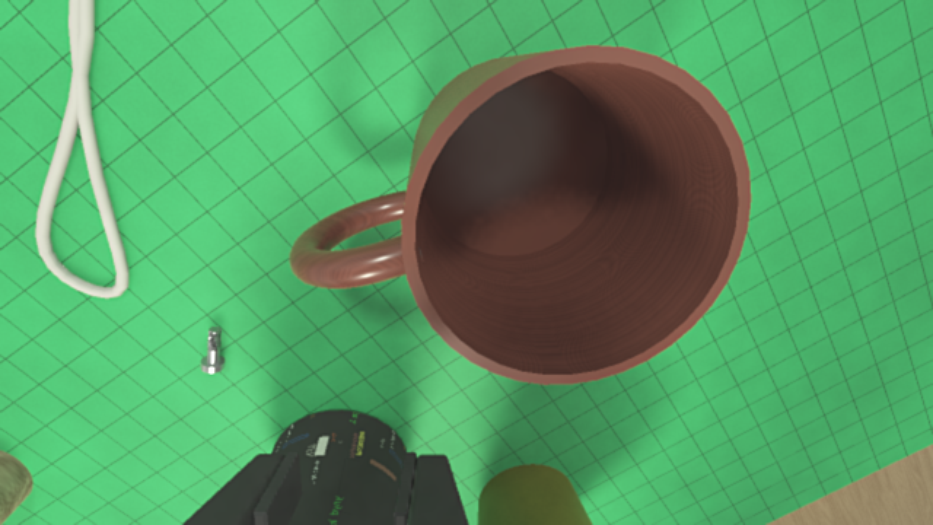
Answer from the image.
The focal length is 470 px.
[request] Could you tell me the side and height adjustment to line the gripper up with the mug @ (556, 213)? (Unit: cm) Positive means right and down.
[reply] [6.1, -4.0]
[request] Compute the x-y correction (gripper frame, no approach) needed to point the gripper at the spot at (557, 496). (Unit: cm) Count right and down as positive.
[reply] [6.9, 9.9]
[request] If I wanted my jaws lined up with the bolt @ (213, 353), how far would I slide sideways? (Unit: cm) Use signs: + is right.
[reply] -8.3
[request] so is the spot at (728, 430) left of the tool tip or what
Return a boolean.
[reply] False
